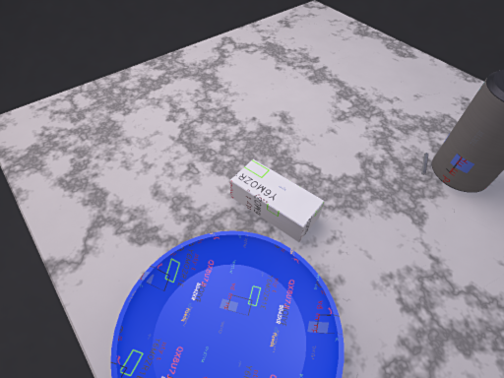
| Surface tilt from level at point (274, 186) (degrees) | 0 |
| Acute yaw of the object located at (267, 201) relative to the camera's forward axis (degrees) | 53 |
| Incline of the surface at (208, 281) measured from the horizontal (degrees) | 0 |
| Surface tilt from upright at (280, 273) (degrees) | 57 |
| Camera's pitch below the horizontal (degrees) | 52 |
